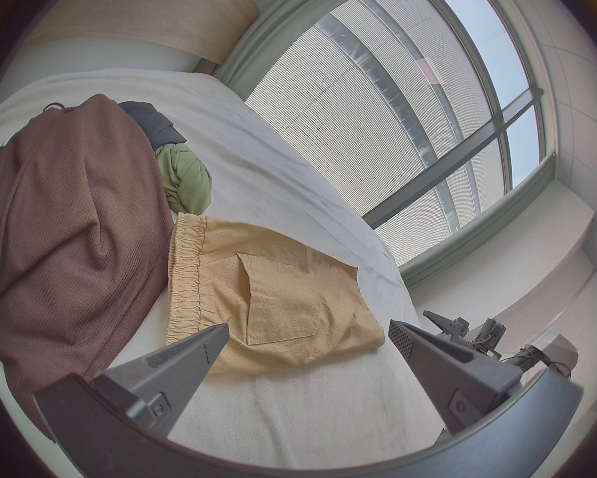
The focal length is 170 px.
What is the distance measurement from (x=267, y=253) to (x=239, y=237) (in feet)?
0.174

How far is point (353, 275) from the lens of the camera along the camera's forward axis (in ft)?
1.614

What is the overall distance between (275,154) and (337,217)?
14.82 inches

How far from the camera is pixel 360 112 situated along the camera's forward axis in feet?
3.039

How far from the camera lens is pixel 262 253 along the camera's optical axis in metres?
0.245

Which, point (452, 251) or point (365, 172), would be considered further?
point (452, 251)

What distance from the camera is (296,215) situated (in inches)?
18.35

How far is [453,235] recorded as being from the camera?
54.97 inches

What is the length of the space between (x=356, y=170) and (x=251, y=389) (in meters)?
1.362

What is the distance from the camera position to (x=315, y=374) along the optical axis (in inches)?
8.71

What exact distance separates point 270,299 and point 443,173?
5.092 ft

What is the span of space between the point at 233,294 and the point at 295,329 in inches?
3.80

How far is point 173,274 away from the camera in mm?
138

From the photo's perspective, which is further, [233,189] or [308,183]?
[308,183]

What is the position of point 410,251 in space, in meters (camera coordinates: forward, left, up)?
(1.615, -1.196, -0.133)

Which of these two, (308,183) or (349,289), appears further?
(308,183)

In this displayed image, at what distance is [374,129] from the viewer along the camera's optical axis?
99.3cm

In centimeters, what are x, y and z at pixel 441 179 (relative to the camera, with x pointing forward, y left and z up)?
(106.4, -113.8, 48.3)

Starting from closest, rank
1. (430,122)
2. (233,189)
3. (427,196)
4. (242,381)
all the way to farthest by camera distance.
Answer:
1. (242,381)
2. (233,189)
3. (430,122)
4. (427,196)

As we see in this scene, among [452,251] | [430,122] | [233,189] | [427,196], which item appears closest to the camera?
[233,189]

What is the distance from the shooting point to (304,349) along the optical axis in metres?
0.209

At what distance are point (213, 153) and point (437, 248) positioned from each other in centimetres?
205.1

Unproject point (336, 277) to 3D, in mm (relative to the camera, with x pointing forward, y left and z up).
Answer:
(412, -94, -96)
